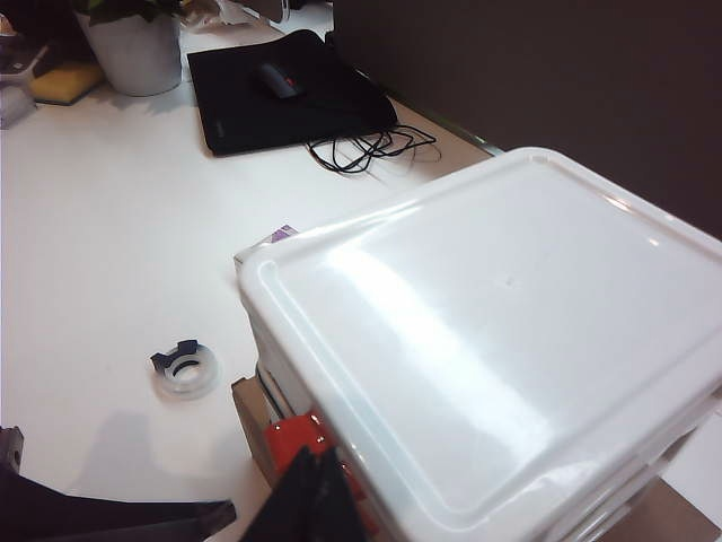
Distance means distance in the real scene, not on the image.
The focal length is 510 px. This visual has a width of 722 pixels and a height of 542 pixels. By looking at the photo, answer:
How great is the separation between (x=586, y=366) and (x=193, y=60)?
2.968 ft

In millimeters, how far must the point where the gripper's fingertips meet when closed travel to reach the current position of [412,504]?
45

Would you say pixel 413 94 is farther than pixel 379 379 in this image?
Yes

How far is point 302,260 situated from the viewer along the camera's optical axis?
0.627ft

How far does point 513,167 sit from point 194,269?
401 mm

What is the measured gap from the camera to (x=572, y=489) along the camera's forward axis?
5.14 inches

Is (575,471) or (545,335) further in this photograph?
(545,335)

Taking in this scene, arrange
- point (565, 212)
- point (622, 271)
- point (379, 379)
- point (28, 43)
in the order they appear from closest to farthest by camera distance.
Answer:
point (379, 379) < point (622, 271) < point (565, 212) < point (28, 43)

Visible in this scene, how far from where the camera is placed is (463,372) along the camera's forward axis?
15.9cm

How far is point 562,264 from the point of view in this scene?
0.19m

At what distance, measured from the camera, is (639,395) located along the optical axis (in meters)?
0.15

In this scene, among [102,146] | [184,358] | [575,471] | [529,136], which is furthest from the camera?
[102,146]

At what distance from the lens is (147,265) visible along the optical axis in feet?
1.81

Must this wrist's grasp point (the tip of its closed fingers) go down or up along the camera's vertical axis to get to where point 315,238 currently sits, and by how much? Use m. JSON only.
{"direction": "up", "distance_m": 0.049}

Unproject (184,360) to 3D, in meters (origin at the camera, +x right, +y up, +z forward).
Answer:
(-0.161, -0.081, 0.453)

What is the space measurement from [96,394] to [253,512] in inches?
6.98

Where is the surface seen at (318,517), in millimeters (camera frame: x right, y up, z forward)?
(-8, -39, 82)

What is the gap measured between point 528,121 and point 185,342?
0.46 m

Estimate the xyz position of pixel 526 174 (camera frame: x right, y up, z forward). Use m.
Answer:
(0.073, 0.044, 0.236)

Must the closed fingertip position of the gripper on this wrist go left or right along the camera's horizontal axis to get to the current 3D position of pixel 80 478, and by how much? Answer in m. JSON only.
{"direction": "left", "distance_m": 0.205}

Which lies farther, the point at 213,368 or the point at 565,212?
the point at 213,368

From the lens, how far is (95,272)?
545 mm

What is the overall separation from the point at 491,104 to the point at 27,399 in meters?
0.59

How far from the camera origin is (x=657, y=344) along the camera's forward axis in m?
0.17

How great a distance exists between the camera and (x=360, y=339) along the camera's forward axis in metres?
0.17

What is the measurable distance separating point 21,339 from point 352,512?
0.51 m

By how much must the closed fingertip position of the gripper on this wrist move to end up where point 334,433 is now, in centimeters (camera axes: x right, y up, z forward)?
(-0.1, -1.1, 5.5)
